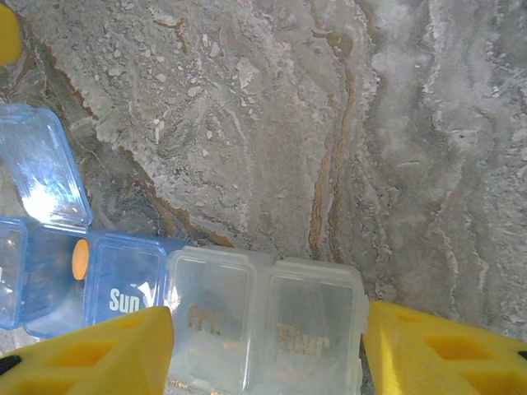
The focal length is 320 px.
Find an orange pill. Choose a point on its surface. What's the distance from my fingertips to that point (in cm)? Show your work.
Where the fingertips would meet: at (268, 319), depth ≈ 9.3 cm
Orange pill: at (80, 259), depth ≈ 11.7 cm
Ahead = object depth - fingertip depth = 11.7 - 9.3 = 2.4 cm
Right of the fingertips ≈ -6.9 cm
Down from the fingertips ≈ -1.3 cm
Total distance = √(ahead² + right² + down²) = √(2.4² + (-6.9)² + (-1.3)²) = 7.4 cm
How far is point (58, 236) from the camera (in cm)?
12.0
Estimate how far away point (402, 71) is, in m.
0.102
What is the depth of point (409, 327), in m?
0.073
